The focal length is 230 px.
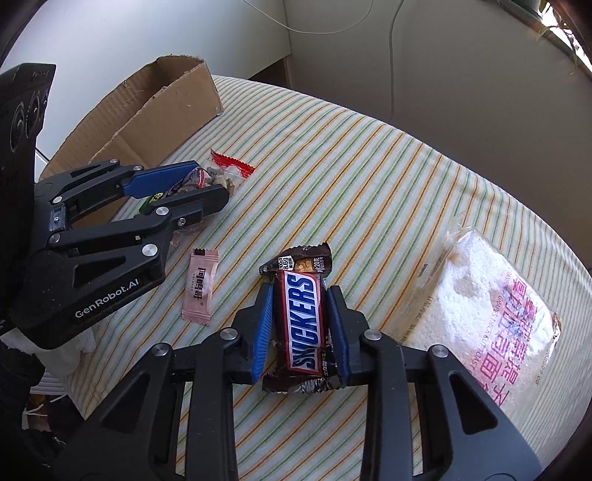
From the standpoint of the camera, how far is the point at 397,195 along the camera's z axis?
0.144 meters

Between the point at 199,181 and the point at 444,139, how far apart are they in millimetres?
532

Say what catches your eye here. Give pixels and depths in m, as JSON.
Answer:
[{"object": "pink stick sachet", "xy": [199, 286], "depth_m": 0.130}, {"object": "packet", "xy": [218, 173], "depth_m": 0.140}, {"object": "cardboard box", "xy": [166, 110], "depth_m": 0.150}]

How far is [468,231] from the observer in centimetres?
10.3

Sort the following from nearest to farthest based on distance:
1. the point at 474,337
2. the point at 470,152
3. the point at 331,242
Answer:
the point at 474,337 → the point at 331,242 → the point at 470,152

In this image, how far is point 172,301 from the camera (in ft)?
0.435

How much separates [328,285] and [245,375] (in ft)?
0.246

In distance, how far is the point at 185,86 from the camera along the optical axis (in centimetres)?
14.9

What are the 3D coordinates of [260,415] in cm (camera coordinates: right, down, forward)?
(-2.2, 10.6, 10.0)

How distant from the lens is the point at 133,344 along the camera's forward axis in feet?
0.390

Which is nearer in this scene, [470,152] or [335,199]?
[335,199]

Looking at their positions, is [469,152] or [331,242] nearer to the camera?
[331,242]

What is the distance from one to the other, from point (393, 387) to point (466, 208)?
14.1cm

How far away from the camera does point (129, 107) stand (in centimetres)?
22.0

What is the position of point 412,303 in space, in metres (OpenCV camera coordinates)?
(0.058, 0.035, 0.101)

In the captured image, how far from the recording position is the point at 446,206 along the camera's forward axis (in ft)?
0.447

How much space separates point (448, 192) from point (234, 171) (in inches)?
6.06

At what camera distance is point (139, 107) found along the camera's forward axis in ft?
0.761
